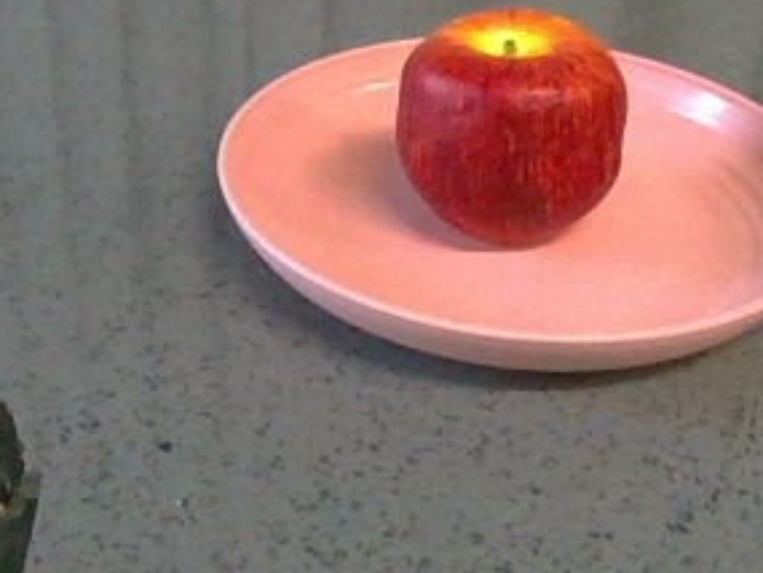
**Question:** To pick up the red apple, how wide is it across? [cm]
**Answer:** 6.7

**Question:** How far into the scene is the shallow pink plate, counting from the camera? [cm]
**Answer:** 34.5

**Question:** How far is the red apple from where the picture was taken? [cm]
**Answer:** 30.3

